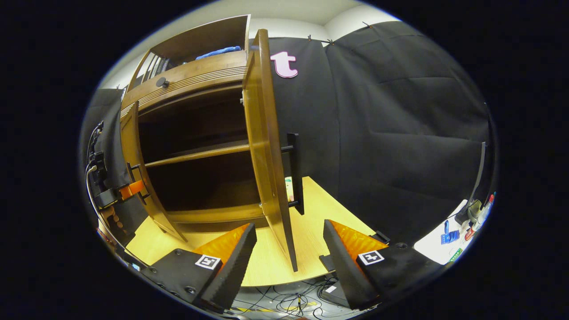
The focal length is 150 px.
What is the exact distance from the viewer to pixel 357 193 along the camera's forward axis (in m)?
0.963

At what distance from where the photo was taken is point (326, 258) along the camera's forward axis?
35.6cm

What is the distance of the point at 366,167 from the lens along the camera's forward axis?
0.855m

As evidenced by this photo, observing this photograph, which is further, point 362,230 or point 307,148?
point 307,148

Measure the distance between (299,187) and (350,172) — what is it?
0.932 meters

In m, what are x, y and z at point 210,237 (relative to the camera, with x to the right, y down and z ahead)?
(-0.330, 0.371, 0.486)

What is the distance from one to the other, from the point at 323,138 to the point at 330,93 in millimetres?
429

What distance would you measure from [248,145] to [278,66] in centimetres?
89.5

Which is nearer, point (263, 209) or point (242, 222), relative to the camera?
point (263, 209)

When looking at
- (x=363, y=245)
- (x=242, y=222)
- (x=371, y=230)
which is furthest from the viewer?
(x=242, y=222)

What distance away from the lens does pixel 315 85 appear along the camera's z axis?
3.063ft

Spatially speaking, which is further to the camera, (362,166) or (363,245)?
(362,166)

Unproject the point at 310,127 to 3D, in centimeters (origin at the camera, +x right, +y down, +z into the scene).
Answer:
(19.5, -30.8, 103.2)

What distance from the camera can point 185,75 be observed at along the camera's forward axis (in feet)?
0.953

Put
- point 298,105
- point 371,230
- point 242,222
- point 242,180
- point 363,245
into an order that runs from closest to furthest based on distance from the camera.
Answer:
point 363,245 → point 371,230 → point 242,222 → point 242,180 → point 298,105

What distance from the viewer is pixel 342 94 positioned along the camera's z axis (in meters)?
0.909

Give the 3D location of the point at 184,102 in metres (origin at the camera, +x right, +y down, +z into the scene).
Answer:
(-0.390, -0.266, 0.395)

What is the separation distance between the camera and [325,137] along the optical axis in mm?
1058

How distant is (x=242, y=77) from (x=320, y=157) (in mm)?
896

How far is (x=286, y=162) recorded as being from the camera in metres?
1.108

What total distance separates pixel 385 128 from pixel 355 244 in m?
0.847

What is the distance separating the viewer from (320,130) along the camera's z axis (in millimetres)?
1041

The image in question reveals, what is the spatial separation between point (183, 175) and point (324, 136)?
108.7cm
